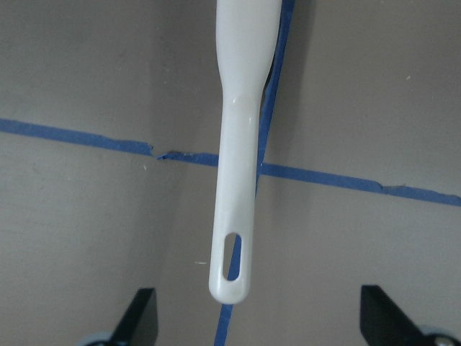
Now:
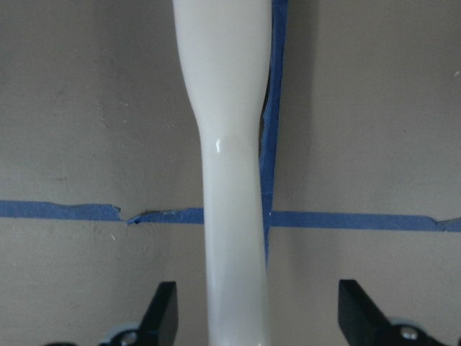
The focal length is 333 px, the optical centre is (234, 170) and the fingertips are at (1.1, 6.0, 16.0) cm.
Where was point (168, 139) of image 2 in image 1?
[194, 99]
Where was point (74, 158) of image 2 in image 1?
[124, 105]
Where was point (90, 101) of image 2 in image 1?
[142, 64]
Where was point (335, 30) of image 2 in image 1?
[324, 35]
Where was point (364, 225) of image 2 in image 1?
[329, 182]
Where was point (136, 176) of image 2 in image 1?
[168, 124]
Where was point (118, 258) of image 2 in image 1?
[146, 184]
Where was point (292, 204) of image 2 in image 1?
[278, 159]
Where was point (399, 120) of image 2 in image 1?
[363, 106]
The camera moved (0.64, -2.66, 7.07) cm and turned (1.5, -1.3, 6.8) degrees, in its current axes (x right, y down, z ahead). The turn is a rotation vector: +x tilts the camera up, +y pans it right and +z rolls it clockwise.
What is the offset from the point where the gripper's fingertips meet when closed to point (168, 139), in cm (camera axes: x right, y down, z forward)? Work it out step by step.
Same point in image 1: (194, 99)
Lens distortion: small
Without the rotation = (194, 99) rotated by (-1.5, 1.3, -6.8) degrees = (194, 113)
Parallax in x = 194 - 168 = 26 px
Pixels from centre = 194 - 234 = -40 px
Depth = (focal length * move right - pixels from centre * move ahead) / parallax = (333 * 0.64 - (-40) * 7.07) / 26 = (213.12 - (-282.8)) / 26 = 495.92 / 26 = 19.1 cm
Right of the camera = (x - centre x) * depth / focal length = (168 - 234) * 19.1 / 333 = -3.8 cm
Down from the camera = (y - centre y) * depth / focal length = (139 - 170) * 19.1 / 333 = -1.8 cm
Offset = (right, down, depth) - fingertips = (-3.8, -1.8, 19.1) - (1.1, 6.0, 16.0) = (-4.9, -7.8, 3.1) cm
If I closed now, would that point be between the fingertips? no
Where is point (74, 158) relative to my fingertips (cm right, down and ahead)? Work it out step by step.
Same point in image 1: (124, 105)
Lens distortion: small
Without the rotation = (124, 105) rotated by (-1.5, 1.3, -6.8) degrees = (126, 127)
Parallax in x = 126 - 74 = 52 px
Pixels from centre = 126 - 234 = -108 px
Depth = (focal length * move right - pixels from centre * move ahead) / parallax = (333 * 0.64 - (-108) * 7.07) / 52 = (213.12 - (-763.56)) / 52 = 976.68 / 52 = 18.8 cm
Right of the camera = (x - centre x) * depth / focal length = (74 - 234) * 18.8 / 333 = -9.0 cm
Down from the camera = (y - centre y) * depth / focal length = (158 - 170) * 18.8 / 333 = -0.7 cm
Offset = (right, down, depth) - fingertips = (-9.0, -0.7, 18.8) - (1.1, 6.0, 16.0) = (-10.1, -6.7, 2.8) cm
If I closed now, would that point be between the fingertips? no
